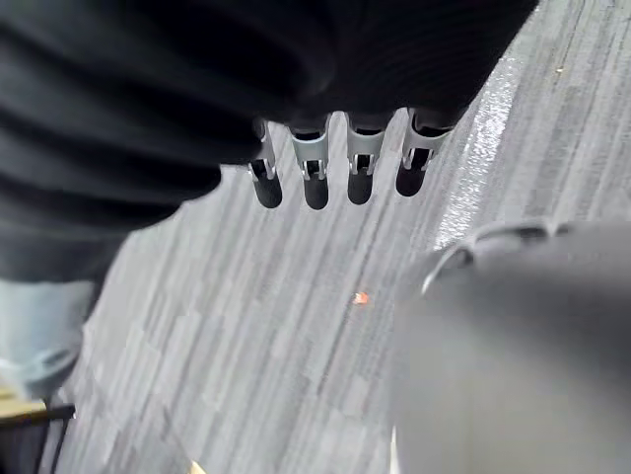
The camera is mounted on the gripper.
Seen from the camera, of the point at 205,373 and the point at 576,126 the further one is the point at 205,373.
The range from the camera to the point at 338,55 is 6.4 cm.
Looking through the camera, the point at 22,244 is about 8.5 cm away.
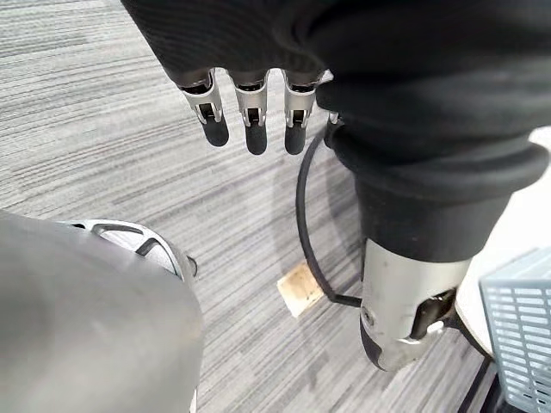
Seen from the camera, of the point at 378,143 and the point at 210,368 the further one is the point at 210,368.
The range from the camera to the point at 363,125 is 6.8 cm.
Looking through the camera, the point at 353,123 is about 7.1 cm away.
